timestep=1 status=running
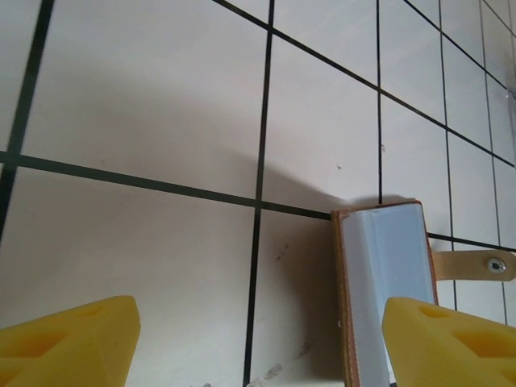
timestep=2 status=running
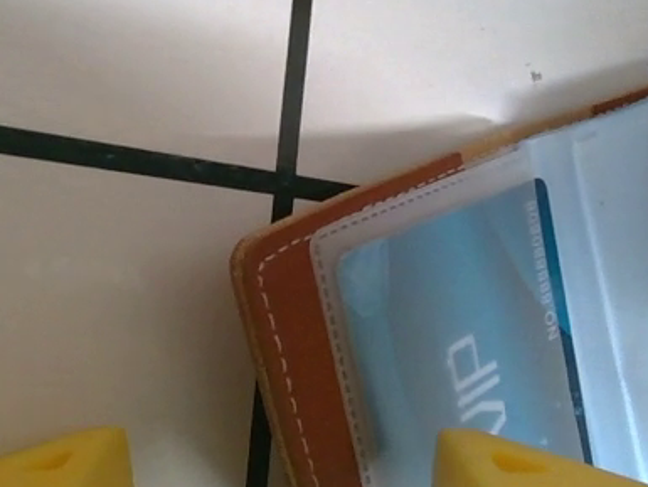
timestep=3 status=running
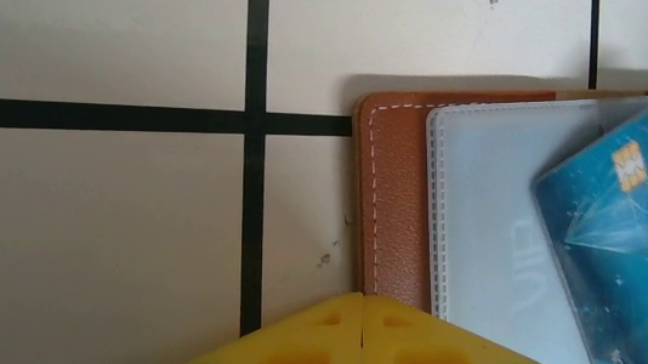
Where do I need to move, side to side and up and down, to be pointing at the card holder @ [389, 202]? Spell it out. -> right by zero centimetres / up by two centimetres
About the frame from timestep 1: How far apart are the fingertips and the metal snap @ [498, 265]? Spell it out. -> twenty centimetres
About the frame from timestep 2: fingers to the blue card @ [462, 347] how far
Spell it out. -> four centimetres
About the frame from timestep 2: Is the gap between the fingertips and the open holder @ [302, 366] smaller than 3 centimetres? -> yes
